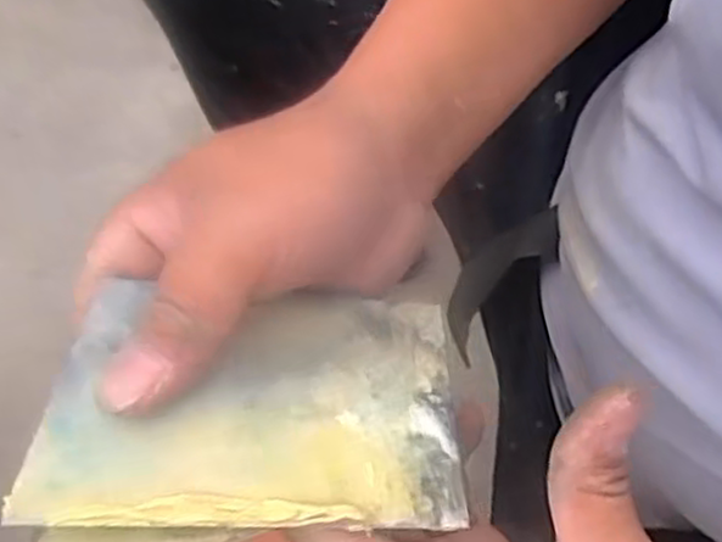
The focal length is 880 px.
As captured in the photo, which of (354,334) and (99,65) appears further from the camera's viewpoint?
(99,65)

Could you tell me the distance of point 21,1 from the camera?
1.030 m

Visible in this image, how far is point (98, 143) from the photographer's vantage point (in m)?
0.986

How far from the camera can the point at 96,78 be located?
38.94 inches

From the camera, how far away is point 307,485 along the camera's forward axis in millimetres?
256

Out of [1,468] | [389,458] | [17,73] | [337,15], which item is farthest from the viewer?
[17,73]

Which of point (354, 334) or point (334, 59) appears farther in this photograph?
point (334, 59)

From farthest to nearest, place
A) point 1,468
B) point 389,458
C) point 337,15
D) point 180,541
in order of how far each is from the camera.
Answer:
point 1,468
point 337,15
point 389,458
point 180,541

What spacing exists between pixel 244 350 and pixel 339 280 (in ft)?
0.126

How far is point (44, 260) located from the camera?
3.053ft

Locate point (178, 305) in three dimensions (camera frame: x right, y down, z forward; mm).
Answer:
(-51, 10, 246)

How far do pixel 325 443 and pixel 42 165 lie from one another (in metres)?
0.801

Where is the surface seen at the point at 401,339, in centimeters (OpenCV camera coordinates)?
(1.3, 2.2, 29.0)

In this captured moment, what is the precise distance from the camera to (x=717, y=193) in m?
0.297

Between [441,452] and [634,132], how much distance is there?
16.4cm

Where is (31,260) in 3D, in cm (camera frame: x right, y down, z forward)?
(-34.9, -1.2, 93.0)

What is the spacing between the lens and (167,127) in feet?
3.283

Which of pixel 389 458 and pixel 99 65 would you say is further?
pixel 99 65

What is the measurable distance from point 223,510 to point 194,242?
75 millimetres

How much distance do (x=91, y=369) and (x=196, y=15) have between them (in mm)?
314

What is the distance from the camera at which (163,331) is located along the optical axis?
246 millimetres

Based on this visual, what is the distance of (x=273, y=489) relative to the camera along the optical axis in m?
0.253

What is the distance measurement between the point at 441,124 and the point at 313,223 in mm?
74
